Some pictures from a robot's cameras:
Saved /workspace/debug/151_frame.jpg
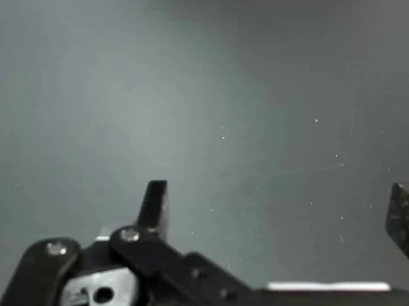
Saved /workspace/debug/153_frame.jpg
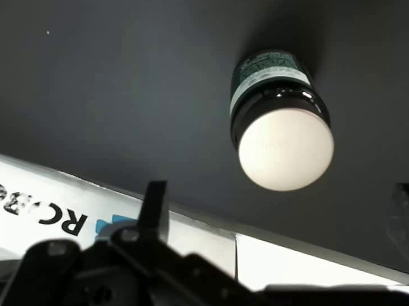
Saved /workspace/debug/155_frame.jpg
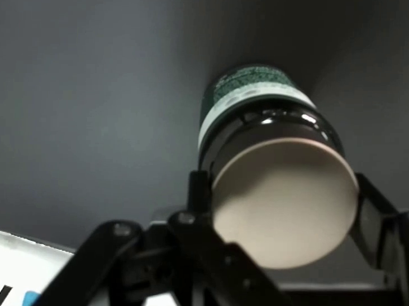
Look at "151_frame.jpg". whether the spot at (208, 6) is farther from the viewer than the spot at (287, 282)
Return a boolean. False
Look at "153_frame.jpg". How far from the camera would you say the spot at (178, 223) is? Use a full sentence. The image puts the spot at (178, 223) at a depth of 41.1 cm.
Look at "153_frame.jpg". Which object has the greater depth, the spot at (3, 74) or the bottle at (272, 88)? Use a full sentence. Between the spot at (3, 74) and the bottle at (272, 88), the one lying at greater depth is the spot at (3, 74).
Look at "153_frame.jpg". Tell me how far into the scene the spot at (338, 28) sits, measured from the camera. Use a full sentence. From the lens, the spot at (338, 28) is about 31.7 cm away.
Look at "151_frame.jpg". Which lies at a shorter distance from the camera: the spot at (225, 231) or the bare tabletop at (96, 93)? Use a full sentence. Between the bare tabletop at (96, 93) and the spot at (225, 231), the nearer to the camera turns out to be the bare tabletop at (96, 93).
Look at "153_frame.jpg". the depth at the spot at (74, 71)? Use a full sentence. From the lens, the spot at (74, 71) is about 34.7 cm away.
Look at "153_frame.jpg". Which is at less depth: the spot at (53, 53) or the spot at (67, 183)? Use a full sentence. Depth-wise, of the spot at (53, 53) and the spot at (67, 183), the nearer is the spot at (53, 53).
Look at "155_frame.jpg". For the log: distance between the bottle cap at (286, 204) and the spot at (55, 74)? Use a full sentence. The bottle cap at (286, 204) and the spot at (55, 74) sit about 16.9 cm from each other.
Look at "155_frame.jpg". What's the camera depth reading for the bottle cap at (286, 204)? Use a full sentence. The camera sees the bottle cap at (286, 204) at a depth of 15.5 cm.
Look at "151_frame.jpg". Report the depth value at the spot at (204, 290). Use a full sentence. Looking through the camera, the spot at (204, 290) is about 8.6 cm away.
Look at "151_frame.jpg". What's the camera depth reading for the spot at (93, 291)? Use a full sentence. Along the camera's viewing axis, the spot at (93, 291) is 11.1 cm out.
